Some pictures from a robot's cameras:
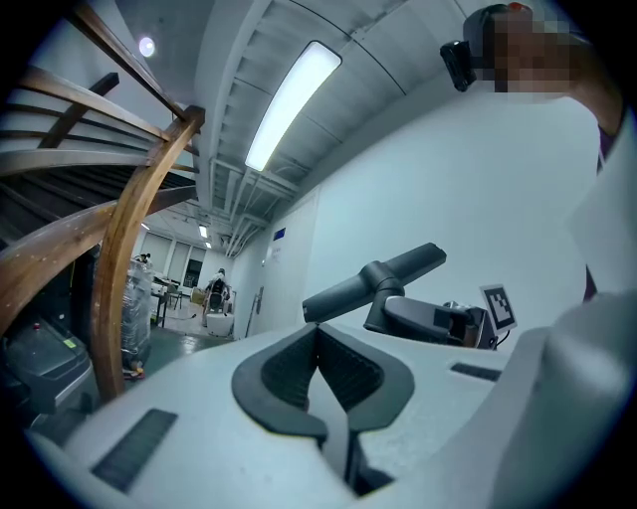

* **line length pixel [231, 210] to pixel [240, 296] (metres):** 1.9
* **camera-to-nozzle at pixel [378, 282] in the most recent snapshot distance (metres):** 0.2
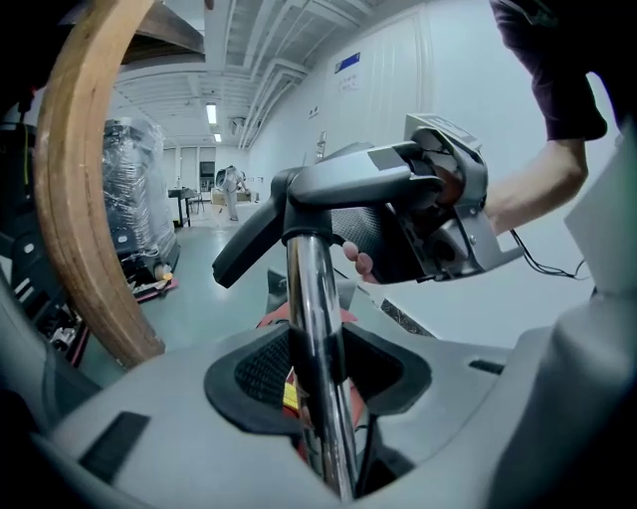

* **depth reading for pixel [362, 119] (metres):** 0.8
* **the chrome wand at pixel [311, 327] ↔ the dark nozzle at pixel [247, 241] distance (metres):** 0.1
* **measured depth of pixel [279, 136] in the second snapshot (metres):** 2.1
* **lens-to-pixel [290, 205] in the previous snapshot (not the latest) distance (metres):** 1.9
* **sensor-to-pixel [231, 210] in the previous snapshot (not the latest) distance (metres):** 2.5
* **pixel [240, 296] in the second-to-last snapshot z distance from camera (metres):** 3.1
